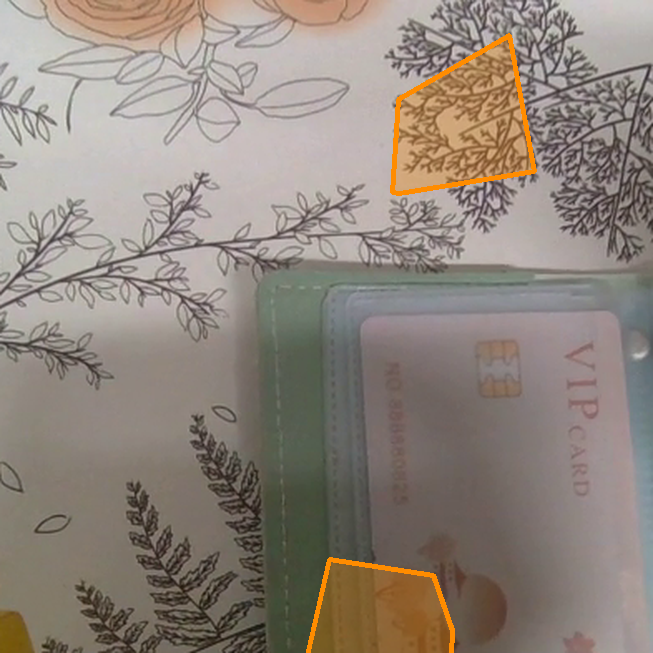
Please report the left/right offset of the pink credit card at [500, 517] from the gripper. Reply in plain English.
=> Something like 2.9 cm right.
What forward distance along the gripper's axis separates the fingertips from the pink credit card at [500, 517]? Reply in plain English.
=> 3.3 cm along the approach axis.
